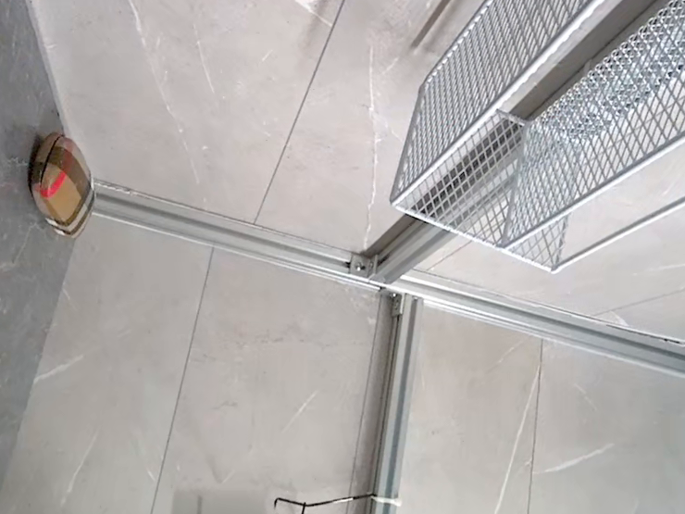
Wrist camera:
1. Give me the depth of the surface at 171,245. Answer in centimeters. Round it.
86 centimeters.
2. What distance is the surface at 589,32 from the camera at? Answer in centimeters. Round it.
45 centimeters.
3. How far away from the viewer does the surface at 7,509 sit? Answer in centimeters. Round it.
70 centimeters.
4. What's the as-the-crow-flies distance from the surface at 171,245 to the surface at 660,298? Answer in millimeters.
641 millimeters.
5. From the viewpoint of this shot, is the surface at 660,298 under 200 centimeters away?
Yes.
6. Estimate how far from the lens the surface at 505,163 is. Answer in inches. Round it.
19 inches.
